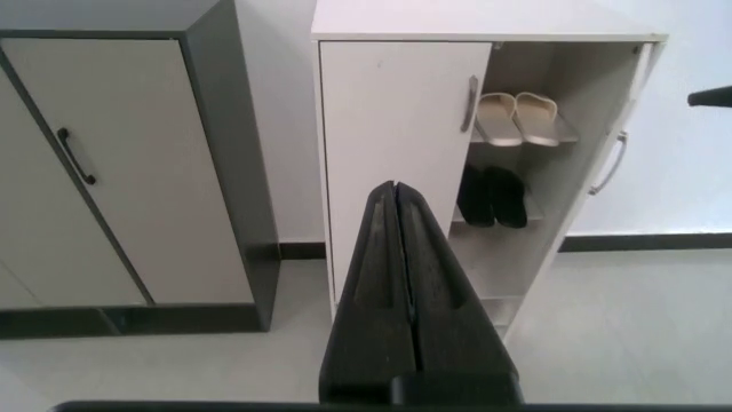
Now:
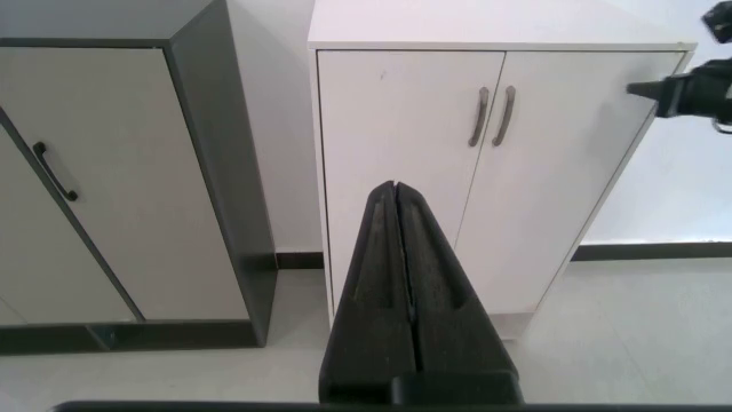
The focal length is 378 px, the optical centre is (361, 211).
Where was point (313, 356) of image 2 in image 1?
[316, 340]
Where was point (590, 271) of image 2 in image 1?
[581, 263]
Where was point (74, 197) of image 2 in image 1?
[93, 181]
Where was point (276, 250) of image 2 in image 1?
[279, 240]
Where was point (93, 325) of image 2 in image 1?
[105, 308]
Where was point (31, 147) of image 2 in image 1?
[55, 132]
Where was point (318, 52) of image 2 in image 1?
[320, 43]
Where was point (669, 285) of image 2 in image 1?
[660, 274]
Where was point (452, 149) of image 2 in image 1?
[444, 135]
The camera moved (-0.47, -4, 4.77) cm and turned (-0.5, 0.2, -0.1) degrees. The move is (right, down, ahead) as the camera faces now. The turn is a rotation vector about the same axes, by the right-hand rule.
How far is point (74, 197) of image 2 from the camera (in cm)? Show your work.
In image 1: (93, 181)
Lens distortion: small
With the camera's turn undone = (93, 181) rotated by (0.5, -0.2, 0.1) degrees = (91, 177)
Disparity in y = 177 − 197 = -20 px
Pixels from centre = 177 − 211 = -34 px
Depth = (focal length × move down − pixels from centre × move ahead) ÷ disparity = (378 × (-4) − (-34) × 4.77) ÷ (-20) = (-1512 − (-162.18)) ÷ (-20) = -1349.82 ÷ (-20) = 67.5 cm
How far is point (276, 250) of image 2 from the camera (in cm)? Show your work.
In image 1: (279, 240)
Lens distortion: small
With the camera's turn undone = (279, 240) rotated by (0.5, -0.2, 0.1) degrees = (278, 237)
Disparity in y = 237 − 250 = -13 px
Pixels from centre = 237 − 211 = 26 px
Depth = (focal length × move down − pixels from centre × move ahead) ÷ disparity = (378 × (-4) − 26 × 4.77) ÷ (-13) = (-1512 − 124.02) ÷ (-13) = -1636.02 ÷ (-13) = 125.8 cm
